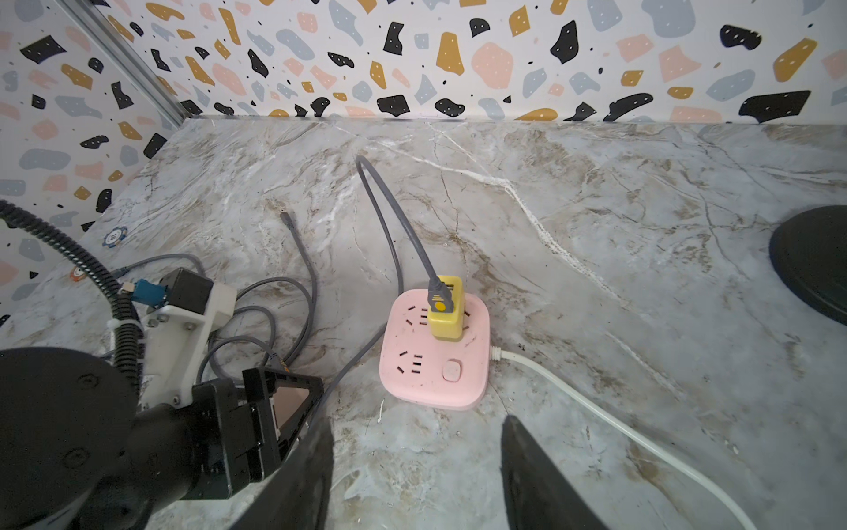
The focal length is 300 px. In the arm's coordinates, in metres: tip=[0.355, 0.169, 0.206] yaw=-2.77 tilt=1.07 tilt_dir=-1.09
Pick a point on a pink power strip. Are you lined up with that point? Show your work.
Pink power strip: pixel (433, 372)
Spot straight below the gripper: (463, 461)
Offset right in the image ~ -0.019 m
Offset up in the image ~ 0.060 m
Image right, in the arm's axes = (cos(yaw), sin(yaw)) = (cos(-2.77), sin(-2.77)) = (-0.932, -0.363)
Image up, in the arm's axes = (-sin(yaw), cos(yaw)) = (0.363, -0.932)
Move = offset right * image right + offset up * image up = -0.019 * (-0.932, -0.363) + 0.060 * (0.363, -0.932) = (0.039, -0.049) m
New position = tip + move = (0.355, 0.169) + (0.039, -0.049) = (0.394, 0.120) m
Distance to move = sqrt(0.039**2 + (-0.049)**2) = 0.063 m
Lined up (within 0.02 m)? 0.063 >= 0.02, so no
